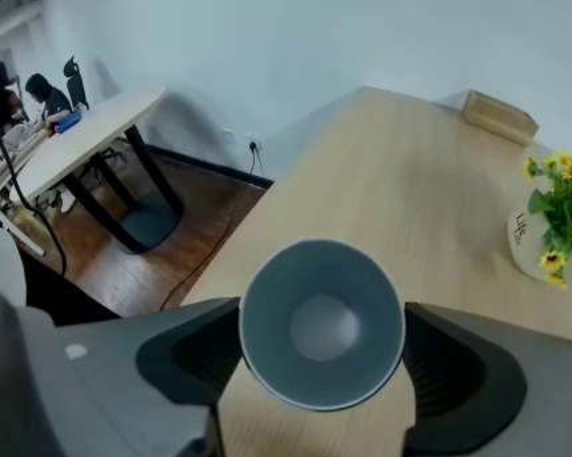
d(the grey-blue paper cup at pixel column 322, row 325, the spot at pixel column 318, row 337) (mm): 7
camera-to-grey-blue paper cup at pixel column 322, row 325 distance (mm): 103
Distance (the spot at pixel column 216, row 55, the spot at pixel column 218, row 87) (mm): 172
